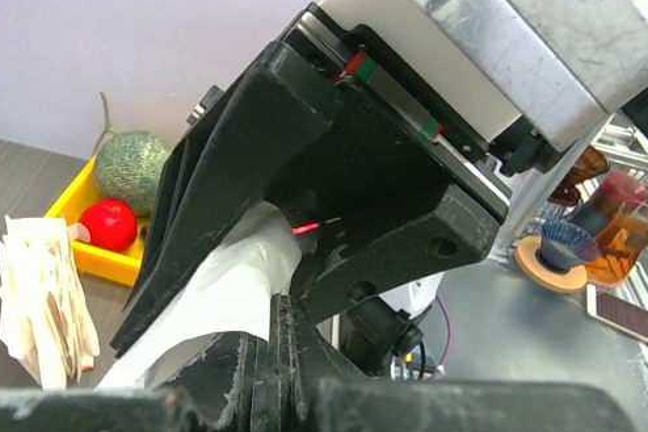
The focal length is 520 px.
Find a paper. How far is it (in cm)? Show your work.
Location: (46, 327)
Edge pixels: (2, 304), (84, 301)
Size in pixels = √((84 - 2)² + (304 - 301)²) = 82 px
Real size ≈ 7.8 cm
Depth = focal length · real size / size in pixels = 520 · 7.8 / 82 = 49.5 cm
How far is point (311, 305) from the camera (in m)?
0.169
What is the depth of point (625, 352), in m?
0.798
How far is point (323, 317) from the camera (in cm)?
17.2
